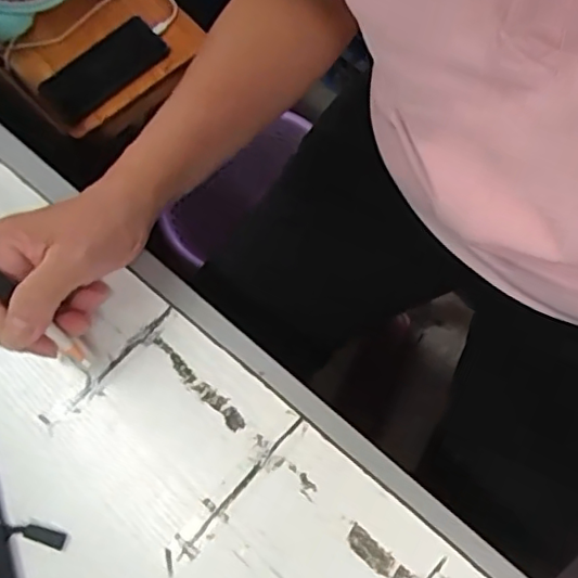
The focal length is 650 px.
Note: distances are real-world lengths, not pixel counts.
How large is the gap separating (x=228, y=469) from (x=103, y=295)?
136mm

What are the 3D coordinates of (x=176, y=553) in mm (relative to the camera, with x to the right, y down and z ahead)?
(-64, 153, 387)

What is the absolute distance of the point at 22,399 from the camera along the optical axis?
43.0cm

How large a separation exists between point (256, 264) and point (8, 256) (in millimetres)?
244

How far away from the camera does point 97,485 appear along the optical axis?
0.409 meters

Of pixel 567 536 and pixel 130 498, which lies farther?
pixel 567 536

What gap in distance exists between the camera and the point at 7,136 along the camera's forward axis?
57.0 cm

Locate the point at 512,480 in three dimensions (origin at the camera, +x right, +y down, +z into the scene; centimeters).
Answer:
(17.5, 15.1, 49.6)

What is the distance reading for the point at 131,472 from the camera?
1.343ft

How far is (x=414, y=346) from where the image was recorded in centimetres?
109.8

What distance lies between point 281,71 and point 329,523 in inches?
11.86

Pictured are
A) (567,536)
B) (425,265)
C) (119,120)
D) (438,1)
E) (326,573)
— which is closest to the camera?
(438,1)

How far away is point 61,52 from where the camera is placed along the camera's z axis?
90.1 cm

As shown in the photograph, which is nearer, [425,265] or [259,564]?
[259,564]

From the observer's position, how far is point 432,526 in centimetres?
37.0

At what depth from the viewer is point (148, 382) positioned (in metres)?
0.424

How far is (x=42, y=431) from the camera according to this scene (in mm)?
423

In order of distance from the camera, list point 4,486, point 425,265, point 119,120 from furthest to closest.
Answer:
point 119,120 > point 425,265 > point 4,486

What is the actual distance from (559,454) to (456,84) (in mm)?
312

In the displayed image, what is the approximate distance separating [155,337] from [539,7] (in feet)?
0.973

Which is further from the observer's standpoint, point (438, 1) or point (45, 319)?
point (45, 319)

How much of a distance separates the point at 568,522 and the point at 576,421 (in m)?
0.076

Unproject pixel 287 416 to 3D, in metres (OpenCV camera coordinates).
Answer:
(0.000, 0.078, 0.402)
